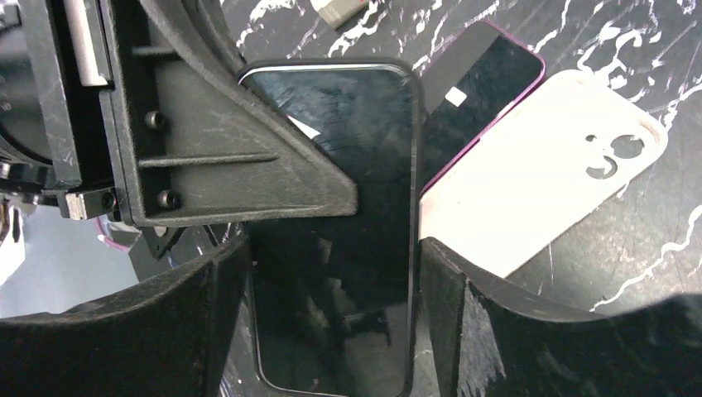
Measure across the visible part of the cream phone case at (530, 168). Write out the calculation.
Physical span ≈ 7.9 cm
Opposite edges: (494, 126), (576, 222)
Apparent span = sqrt((576 - 494)^2 + (222 - 126)^2) = 126 px
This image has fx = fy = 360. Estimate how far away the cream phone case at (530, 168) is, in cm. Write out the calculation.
Distance = focal length * physical span / apparent span = 360 * 7.9 / 126 = 22.6 cm
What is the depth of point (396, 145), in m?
0.132
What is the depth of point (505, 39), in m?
0.246
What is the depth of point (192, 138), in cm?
13.4
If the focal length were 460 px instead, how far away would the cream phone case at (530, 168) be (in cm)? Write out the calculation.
Distance = focal length * physical span / apparent span = 460 * 7.9 / 126 = 28.8 cm
